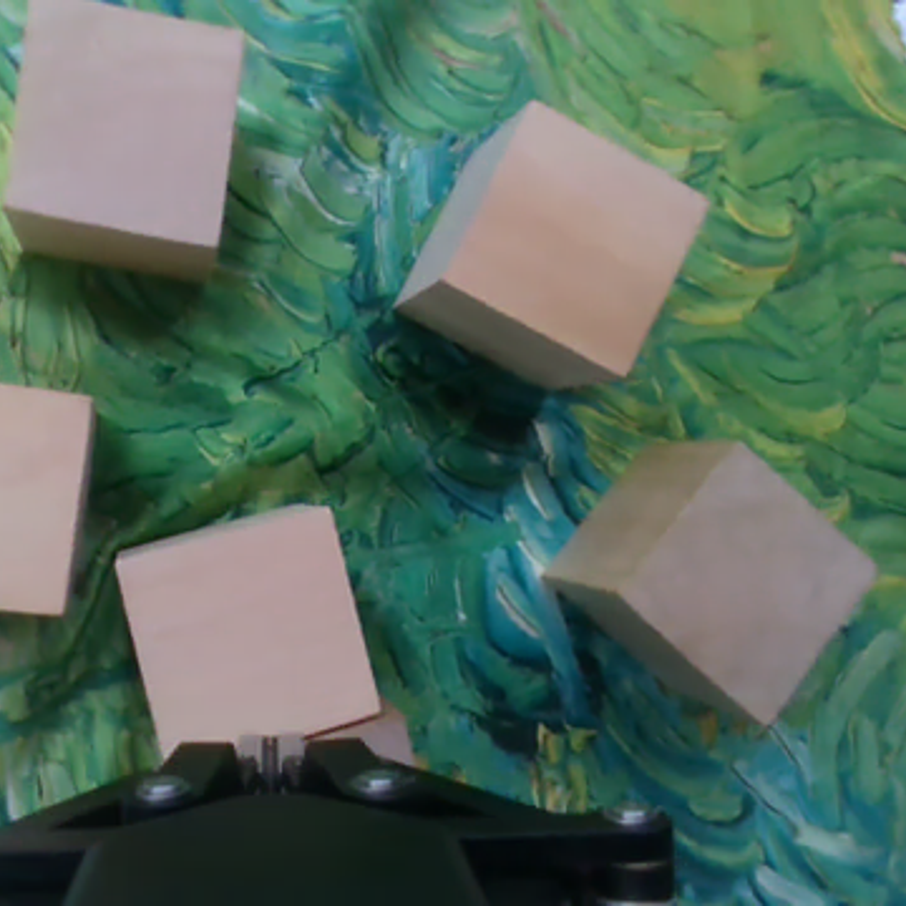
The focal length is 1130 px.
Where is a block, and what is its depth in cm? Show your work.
Position in the image: (705, 567)
Edges: (615, 488), (814, 657)
Span in pixels = √((814 - 615)² + (657 - 488)²) = 261 px
True span ≈ 7.7 cm
Distance = focal length · true span / span in pixels = 1130 · 7.7 / 261 = 33.3 cm
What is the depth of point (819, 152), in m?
0.395
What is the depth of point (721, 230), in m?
0.386
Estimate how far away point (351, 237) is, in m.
0.371
